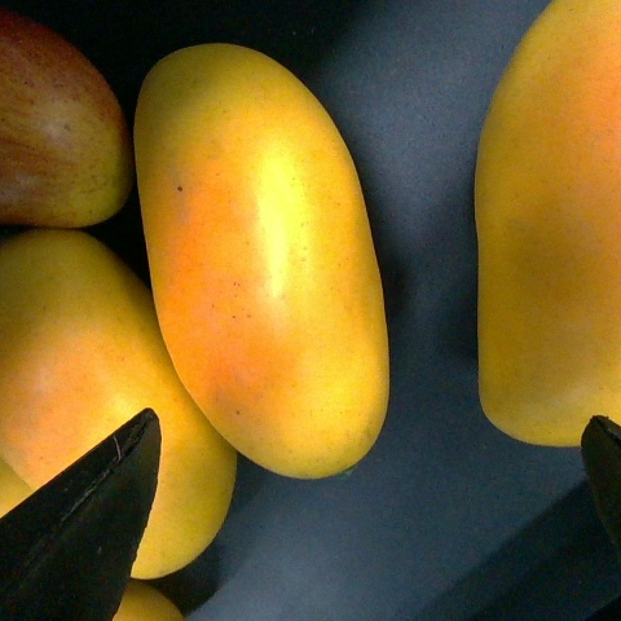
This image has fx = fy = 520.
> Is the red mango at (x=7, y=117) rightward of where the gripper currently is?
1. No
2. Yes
1
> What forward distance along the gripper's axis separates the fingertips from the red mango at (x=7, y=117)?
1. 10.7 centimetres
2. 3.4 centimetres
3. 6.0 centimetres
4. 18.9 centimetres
3
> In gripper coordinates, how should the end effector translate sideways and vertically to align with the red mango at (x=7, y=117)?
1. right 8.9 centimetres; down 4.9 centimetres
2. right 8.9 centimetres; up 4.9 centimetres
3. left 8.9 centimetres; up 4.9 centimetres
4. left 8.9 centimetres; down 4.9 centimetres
3
